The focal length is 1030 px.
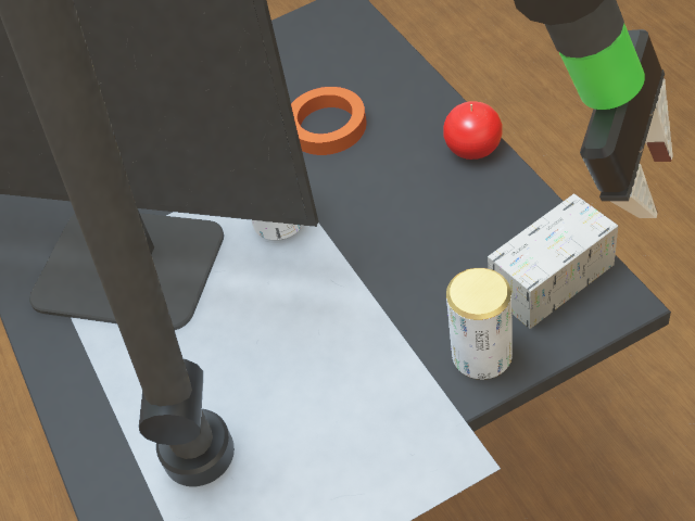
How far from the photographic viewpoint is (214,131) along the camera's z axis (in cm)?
103.9

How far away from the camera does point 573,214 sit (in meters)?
1.16

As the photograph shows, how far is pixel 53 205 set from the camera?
1384 mm

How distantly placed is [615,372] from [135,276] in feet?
4.92

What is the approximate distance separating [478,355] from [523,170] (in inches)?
12.64

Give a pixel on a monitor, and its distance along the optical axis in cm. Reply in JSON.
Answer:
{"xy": [163, 109], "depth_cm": 103.0}

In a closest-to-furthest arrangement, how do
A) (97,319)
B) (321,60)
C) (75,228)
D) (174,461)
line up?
(174,461) → (97,319) → (75,228) → (321,60)

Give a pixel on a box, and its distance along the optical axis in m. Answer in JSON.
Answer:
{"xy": [555, 258], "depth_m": 1.127}

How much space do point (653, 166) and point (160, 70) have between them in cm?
173.2

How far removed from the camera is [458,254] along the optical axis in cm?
124.0

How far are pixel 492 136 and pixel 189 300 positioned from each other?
16.85 inches

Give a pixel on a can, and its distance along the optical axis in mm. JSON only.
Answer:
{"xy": [480, 322], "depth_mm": 1040}

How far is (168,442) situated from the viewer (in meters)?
1.02

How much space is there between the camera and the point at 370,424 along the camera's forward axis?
1.11m

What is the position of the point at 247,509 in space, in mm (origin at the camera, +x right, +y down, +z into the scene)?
(-105, 260, 1066)

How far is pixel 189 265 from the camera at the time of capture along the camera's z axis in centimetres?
127.1

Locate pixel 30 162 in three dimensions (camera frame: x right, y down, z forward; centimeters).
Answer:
(-36.0, -11.2, 115.7)

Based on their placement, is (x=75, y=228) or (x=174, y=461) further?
(x=75, y=228)

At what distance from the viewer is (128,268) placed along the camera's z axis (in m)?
0.82

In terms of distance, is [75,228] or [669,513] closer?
[75,228]
